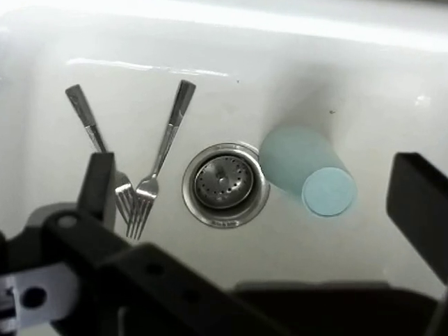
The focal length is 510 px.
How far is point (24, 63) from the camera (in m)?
0.592
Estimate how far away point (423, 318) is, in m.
0.088
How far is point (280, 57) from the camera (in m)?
0.645
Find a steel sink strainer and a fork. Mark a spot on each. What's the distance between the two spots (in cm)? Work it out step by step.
Steel sink strainer: at (224, 181), depth ≈ 68.5 cm
Fork: at (146, 190), depth ≈ 65.9 cm
Gap in the image plane ≈ 10.4 cm
Depth gap = 68.5 - 65.9 = 2.6 cm
Straight-line distance = sqrt(gap in the image plane^2 + depth gap^2) = sqrt(10.4^2 + 2.6^2) = 10.7 cm
